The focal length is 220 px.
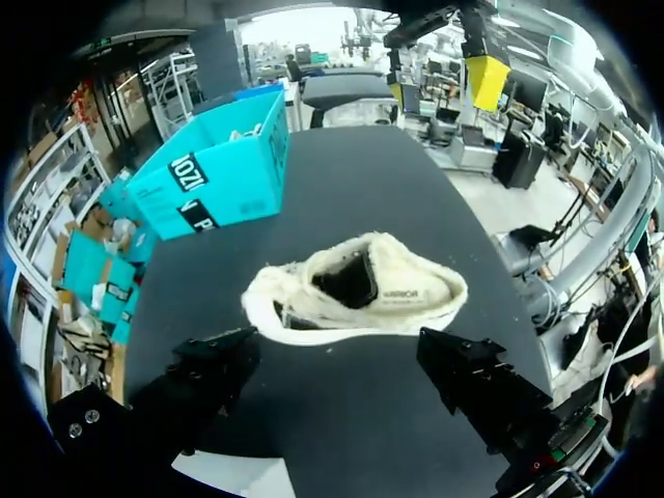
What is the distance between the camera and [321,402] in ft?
0.67

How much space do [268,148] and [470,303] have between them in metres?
0.39

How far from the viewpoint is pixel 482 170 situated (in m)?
1.68

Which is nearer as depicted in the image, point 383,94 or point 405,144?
point 405,144

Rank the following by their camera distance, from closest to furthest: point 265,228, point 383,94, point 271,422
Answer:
point 271,422 < point 265,228 < point 383,94

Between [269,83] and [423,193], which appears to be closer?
[423,193]

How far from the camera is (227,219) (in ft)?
1.19

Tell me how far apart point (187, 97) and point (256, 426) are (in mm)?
3915

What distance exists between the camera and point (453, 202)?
392mm

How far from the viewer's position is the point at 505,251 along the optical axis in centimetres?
82.8

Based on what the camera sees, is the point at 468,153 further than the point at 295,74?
No

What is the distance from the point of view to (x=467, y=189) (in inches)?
62.07

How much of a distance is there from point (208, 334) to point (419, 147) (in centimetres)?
65.3

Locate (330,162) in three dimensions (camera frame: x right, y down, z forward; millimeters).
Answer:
(-18, -220, 487)

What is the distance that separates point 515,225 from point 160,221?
80.66 inches

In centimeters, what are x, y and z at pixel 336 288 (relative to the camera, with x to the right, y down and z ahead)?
(-0.1, 3.3, 21.0)

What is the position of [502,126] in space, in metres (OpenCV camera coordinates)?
(2.822, -2.216, 2.462)

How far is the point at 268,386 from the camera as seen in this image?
0.22 m

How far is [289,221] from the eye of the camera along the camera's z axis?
37.2 cm

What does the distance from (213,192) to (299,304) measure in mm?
252

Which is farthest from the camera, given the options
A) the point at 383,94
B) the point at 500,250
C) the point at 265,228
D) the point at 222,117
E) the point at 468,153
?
the point at 468,153

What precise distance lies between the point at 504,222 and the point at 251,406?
187.4 cm

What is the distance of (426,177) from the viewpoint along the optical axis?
443mm
